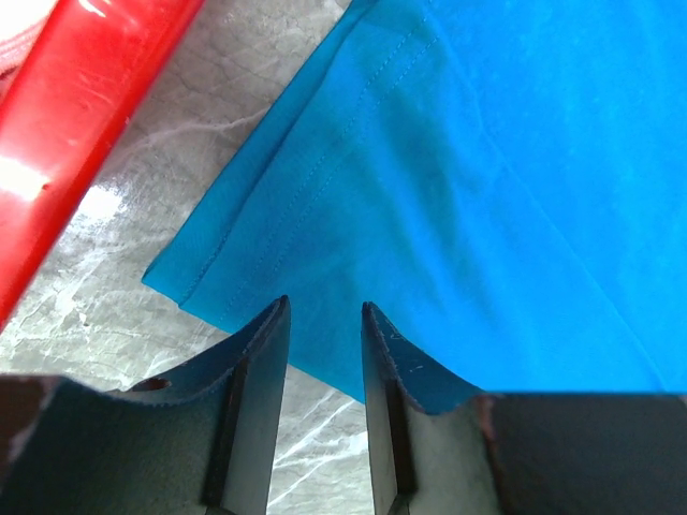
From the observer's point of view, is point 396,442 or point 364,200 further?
point 364,200

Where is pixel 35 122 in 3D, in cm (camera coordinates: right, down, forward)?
(-4.1, -1.9, 5.6)

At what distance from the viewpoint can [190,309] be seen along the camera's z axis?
0.16m

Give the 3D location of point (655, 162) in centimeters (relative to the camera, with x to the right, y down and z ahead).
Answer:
(14.9, -4.7, 19.8)

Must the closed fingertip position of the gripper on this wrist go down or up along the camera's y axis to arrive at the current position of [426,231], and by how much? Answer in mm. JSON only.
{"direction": "up", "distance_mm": 30}

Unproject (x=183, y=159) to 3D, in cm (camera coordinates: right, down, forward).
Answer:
(-5.2, -3.3, 13.6)

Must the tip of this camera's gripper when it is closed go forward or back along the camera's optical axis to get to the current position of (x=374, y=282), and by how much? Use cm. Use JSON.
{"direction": "forward", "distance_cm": 2.7}

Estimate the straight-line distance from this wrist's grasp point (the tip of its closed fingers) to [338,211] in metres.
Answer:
0.04

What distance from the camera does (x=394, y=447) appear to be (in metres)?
0.06

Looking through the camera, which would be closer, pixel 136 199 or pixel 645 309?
pixel 136 199

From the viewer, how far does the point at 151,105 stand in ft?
0.42

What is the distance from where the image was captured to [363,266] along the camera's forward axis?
17.2 centimetres

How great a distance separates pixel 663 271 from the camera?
231 millimetres

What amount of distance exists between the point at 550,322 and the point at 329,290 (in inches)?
4.95

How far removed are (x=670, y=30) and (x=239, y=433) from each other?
0.727 ft

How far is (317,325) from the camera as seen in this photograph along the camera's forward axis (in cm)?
17.7

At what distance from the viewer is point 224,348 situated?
0.320 ft

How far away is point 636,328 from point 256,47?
252 mm

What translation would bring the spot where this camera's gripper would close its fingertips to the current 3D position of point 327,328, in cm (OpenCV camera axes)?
(0.0, 1.1, 2.9)

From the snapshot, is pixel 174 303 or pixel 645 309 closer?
pixel 174 303

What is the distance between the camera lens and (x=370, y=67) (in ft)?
0.47

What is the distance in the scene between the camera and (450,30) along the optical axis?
14.6 cm

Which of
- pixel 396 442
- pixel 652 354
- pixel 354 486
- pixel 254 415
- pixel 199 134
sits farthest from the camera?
pixel 652 354

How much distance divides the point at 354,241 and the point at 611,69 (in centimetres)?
12.8

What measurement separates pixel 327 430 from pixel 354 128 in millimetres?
141

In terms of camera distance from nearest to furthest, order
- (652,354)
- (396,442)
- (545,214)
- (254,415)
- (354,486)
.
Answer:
(396,442)
(254,415)
(545,214)
(354,486)
(652,354)

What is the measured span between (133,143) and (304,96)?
0.185ft
